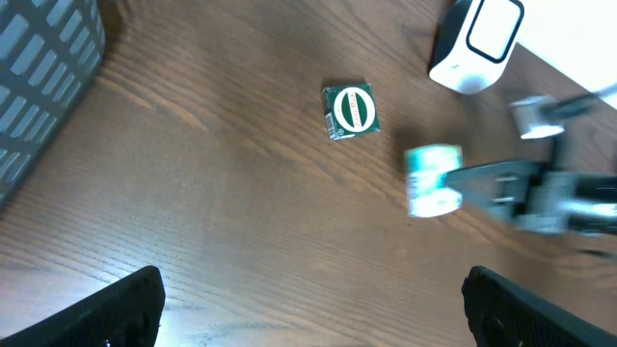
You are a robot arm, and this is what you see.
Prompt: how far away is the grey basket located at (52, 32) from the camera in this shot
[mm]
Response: 199 mm or so.

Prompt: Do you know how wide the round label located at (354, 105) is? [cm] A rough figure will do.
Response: 5 cm or so.

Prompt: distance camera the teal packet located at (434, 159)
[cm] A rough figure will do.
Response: The teal packet located at (434, 159) sits about 32 cm away.

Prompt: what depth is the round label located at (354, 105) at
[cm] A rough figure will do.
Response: It's roughly 39 cm from the lens.

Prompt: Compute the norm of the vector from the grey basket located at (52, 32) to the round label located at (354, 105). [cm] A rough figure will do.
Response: Looks like 29 cm.

